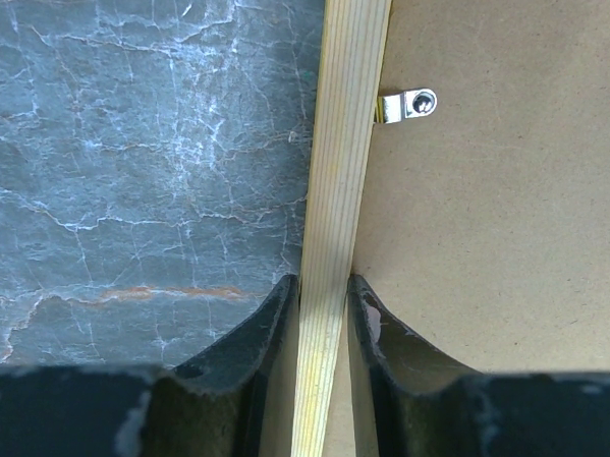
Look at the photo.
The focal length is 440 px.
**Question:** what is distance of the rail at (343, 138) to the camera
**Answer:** 125 mm

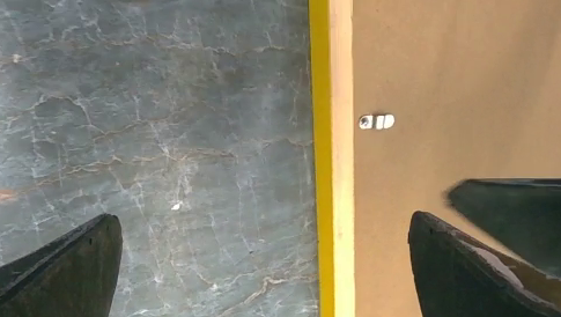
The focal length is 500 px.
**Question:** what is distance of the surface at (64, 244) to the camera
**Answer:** 114 mm

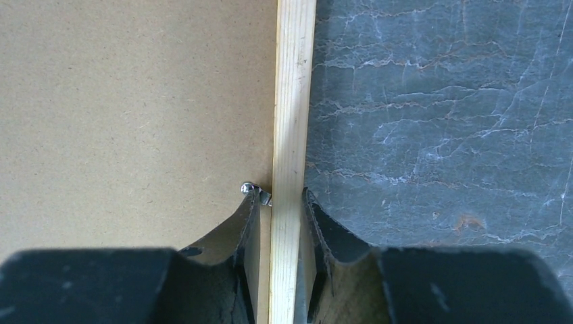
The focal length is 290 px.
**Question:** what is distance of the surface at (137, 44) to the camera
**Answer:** 126 mm

